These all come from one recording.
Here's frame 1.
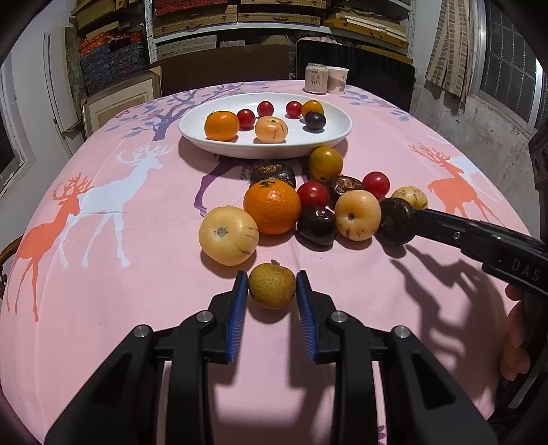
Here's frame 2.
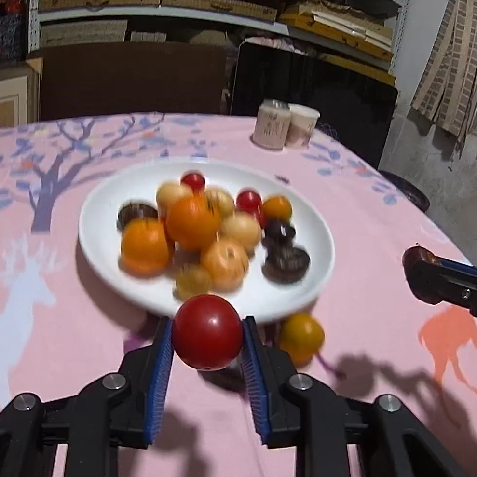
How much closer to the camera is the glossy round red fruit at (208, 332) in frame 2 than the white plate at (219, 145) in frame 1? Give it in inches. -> 3.8 in
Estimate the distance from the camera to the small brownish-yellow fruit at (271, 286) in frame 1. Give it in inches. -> 4.4 in
